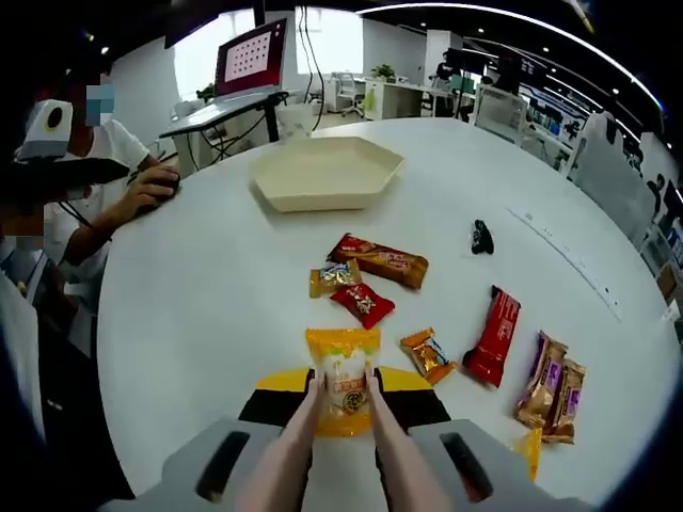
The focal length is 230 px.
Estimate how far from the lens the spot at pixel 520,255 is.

0.210 metres

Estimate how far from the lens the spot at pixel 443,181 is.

0.312 metres

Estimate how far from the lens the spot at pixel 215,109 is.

0.419 metres

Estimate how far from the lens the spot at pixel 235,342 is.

0.150 metres

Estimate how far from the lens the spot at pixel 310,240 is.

0.222 metres

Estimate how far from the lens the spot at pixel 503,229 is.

0.240 metres

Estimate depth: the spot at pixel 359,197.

0.227 metres

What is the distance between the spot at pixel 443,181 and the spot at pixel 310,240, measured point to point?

0.233 metres

